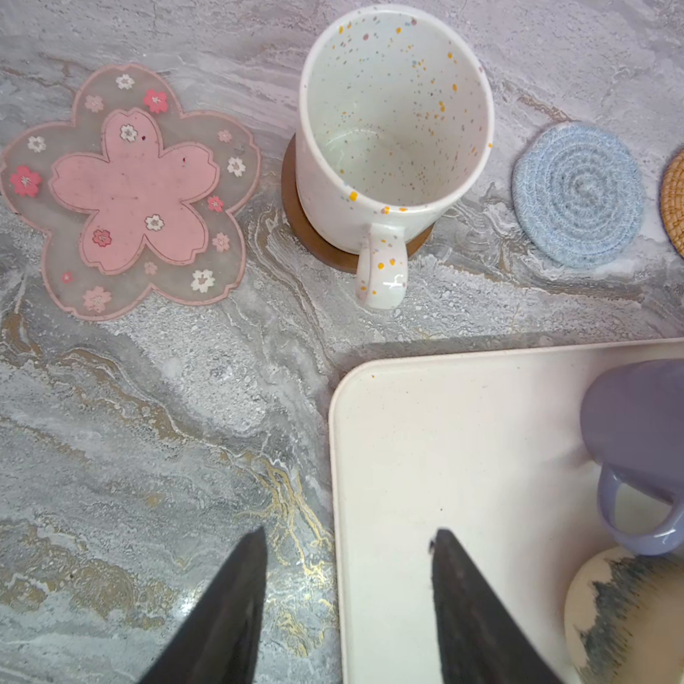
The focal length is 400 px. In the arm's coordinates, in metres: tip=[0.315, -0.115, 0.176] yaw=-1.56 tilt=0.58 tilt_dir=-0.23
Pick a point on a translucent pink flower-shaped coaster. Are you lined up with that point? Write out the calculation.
Translucent pink flower-shaped coaster: pixel (132, 193)
Going straight down, the gripper lands at: (304, 435)
Error right in the image ≈ -0.110 m
Error up in the image ≈ 0.144 m
Image right, in the arm's axes = (cos(yaw), sin(yaw)) = (cos(-1.56), sin(-1.56)) = (0.011, -1.000)
Image up, in the arm's axes = (-sin(yaw), cos(yaw)) = (1.000, 0.011)
Move = error right × image right + error up × image up = -0.110 × (0.011, -1.000) + 0.144 × (1.000, 0.011) = (0.143, 0.112) m
Target = tip + move = (0.315, -0.115) + (0.143, 0.112) = (0.458, -0.003) m
Distance to move = √(0.143² + 0.112²) = 0.182 m
Lined up (within 0.02 m)? 0.182 ≥ 0.02, so no
